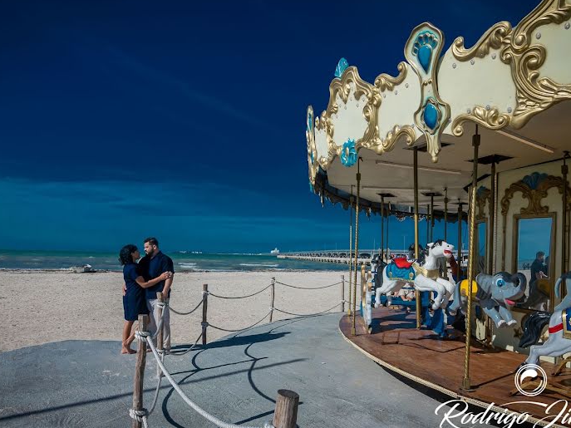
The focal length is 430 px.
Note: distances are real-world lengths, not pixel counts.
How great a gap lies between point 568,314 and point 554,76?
92.1 inches

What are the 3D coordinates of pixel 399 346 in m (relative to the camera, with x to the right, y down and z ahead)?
(1.60, 1.87, 6.06)

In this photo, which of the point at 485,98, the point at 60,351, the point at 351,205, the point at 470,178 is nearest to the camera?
the point at 485,98

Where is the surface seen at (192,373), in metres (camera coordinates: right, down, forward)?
(-1.22, 2.08, 5.52)

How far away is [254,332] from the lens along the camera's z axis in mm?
8194

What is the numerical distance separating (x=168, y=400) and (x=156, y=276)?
6.99ft

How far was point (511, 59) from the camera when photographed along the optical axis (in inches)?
139

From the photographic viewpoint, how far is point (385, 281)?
22.7ft

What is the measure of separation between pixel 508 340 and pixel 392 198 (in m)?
6.55

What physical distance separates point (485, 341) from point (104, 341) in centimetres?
626

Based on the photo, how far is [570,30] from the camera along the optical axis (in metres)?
3.17

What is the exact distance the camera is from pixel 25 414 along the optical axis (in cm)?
411

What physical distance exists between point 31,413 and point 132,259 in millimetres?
2527

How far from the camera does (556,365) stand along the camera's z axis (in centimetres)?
549

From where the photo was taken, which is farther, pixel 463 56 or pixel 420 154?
pixel 420 154

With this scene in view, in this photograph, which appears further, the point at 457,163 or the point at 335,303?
the point at 335,303

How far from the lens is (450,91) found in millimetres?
4135

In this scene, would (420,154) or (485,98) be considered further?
(420,154)

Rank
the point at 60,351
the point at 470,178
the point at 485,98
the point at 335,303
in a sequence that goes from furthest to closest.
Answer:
the point at 335,303, the point at 470,178, the point at 60,351, the point at 485,98

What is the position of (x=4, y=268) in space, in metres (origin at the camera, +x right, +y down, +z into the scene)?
(-23.88, 4.59, 35.28)

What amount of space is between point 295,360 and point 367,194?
261 inches

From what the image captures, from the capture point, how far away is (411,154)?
682 centimetres

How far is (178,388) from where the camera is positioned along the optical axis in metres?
2.95
